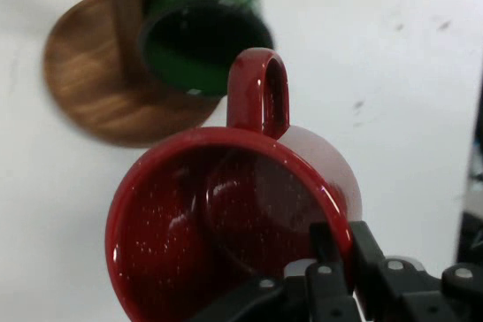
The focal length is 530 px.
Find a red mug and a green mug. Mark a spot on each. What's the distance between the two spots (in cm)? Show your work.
Red mug: at (215, 208), depth ≈ 25.7 cm
Green mug: at (202, 22), depth ≈ 35.1 cm
Gap in the image plane ≈ 12.0 cm
Depth gap = 35.1 − 25.7 = 9.4 cm
Total distance = √(gap in the image plane² + depth gap²) = √(12.0² + 9.4²) = 15.2 cm
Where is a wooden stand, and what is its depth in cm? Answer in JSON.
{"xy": [99, 82], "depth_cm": 42.0}
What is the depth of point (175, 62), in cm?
37.1
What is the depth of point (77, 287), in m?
0.39
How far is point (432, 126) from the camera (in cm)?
47.9
